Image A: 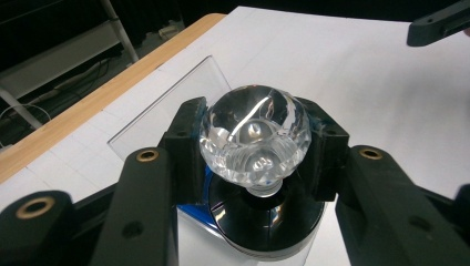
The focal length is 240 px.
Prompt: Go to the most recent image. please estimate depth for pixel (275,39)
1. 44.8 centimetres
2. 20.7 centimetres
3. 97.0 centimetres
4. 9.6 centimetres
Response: 1

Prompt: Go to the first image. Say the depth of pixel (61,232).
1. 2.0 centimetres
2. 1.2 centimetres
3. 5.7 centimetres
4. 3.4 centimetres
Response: 3

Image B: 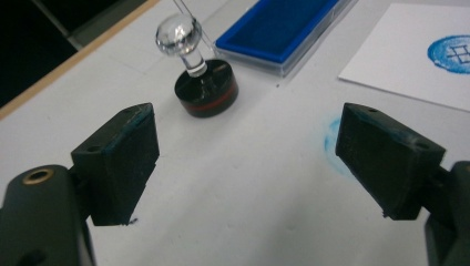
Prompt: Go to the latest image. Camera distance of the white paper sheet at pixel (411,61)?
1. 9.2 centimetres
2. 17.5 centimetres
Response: 2

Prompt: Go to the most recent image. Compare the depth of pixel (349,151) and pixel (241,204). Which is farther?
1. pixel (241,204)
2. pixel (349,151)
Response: 1

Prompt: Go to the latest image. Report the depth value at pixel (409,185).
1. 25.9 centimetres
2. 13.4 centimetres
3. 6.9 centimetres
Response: 3

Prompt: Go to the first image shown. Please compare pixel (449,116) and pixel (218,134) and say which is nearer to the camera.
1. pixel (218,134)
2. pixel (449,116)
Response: 1

